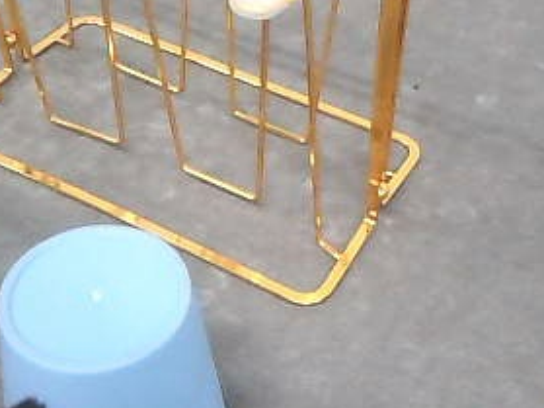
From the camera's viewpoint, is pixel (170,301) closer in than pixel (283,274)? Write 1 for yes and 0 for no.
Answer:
1
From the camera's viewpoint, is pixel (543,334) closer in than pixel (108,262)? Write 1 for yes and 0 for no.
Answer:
0
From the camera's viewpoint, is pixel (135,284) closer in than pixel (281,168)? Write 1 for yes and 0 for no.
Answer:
1
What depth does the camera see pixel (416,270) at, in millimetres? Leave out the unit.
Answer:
409
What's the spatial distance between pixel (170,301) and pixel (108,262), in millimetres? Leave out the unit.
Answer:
24
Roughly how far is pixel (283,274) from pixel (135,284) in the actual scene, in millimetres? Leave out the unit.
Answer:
149
